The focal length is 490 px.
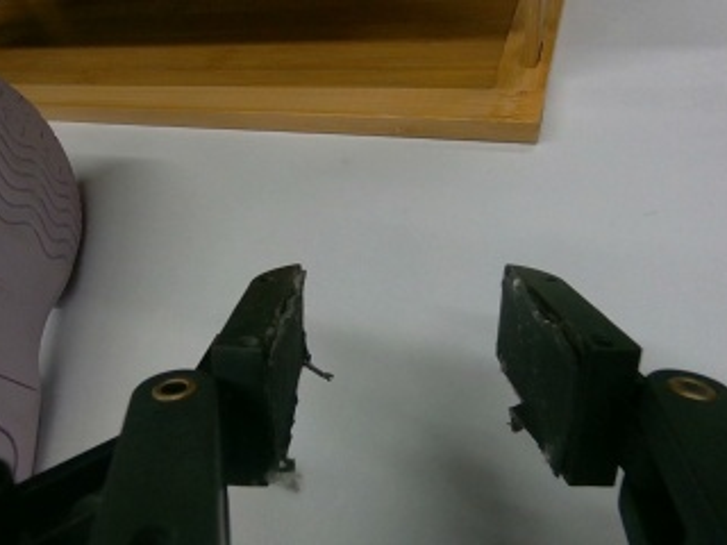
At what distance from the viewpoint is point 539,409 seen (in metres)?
0.084

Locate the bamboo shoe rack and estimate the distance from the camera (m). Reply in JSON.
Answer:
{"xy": [335, 78], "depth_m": 0.229}

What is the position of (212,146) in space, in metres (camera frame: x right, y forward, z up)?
(-0.069, 0.224, 0.058)

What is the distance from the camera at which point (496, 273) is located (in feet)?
0.504

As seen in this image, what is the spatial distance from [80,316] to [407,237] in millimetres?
122

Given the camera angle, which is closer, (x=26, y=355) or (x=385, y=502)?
(x=385, y=502)

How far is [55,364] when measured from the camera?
16.7 cm

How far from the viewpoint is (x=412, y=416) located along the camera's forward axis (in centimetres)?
13.2

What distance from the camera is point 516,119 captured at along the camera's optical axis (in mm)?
179

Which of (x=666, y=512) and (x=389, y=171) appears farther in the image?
(x=389, y=171)

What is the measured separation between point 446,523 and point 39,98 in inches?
11.62

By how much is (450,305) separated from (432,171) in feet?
0.197

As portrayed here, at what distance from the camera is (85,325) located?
0.174 metres

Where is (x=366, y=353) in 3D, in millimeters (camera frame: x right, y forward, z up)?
(1, 146, -24)

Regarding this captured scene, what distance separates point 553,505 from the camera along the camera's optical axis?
0.113 meters

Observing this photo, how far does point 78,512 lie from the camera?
2.45 inches

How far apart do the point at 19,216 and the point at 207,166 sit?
76mm

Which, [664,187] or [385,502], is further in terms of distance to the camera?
[664,187]
